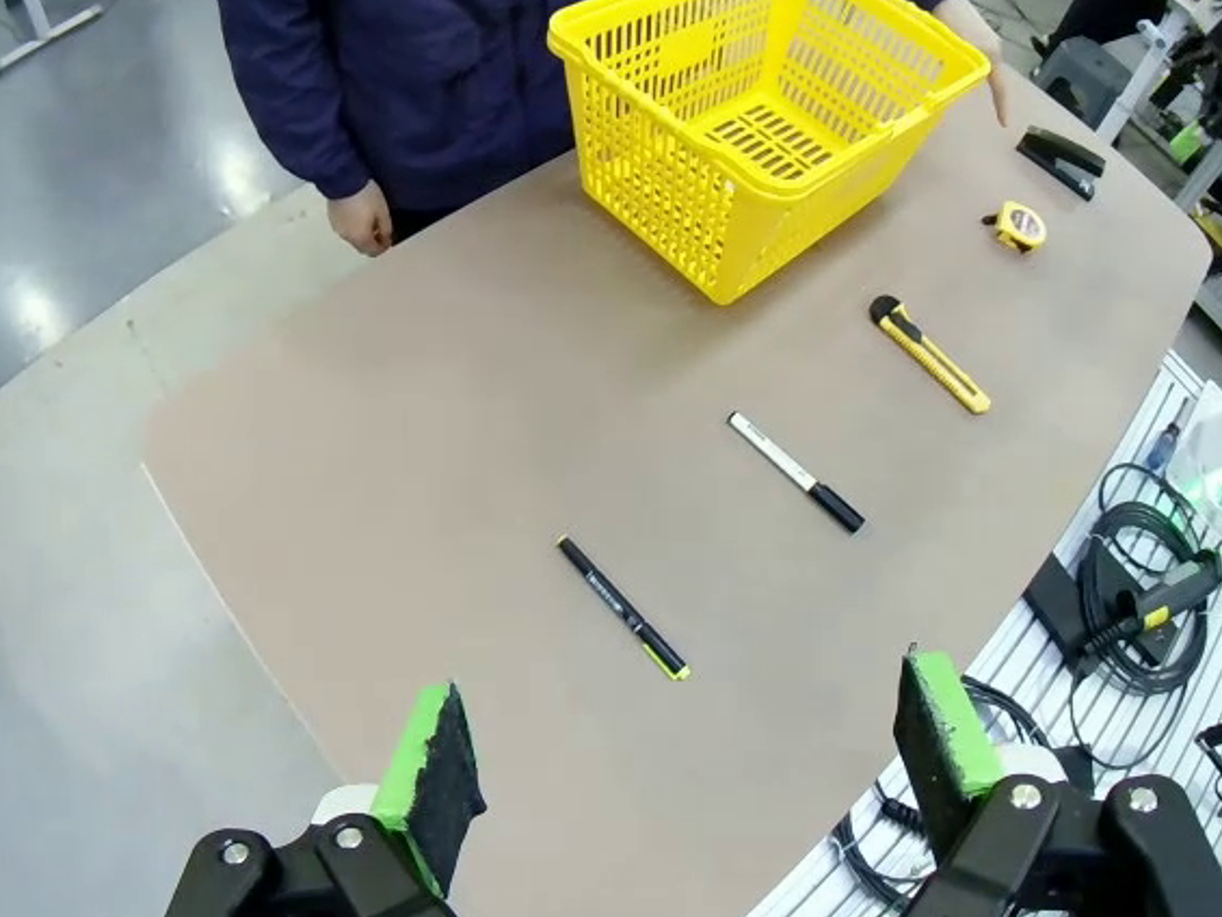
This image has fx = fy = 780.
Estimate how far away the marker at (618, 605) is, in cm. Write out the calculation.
True size ≈ 13.5 cm
Edges: (558, 540), (685, 678)
Size in the image = √((685 - 558)² + (678 - 540)²) = 188 px
Depth = focal length × true size / size in the image = 780 × 13.5 / 188 = 56.0 cm
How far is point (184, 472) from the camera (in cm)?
55.4
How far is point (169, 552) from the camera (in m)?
1.364
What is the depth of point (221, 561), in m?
0.528
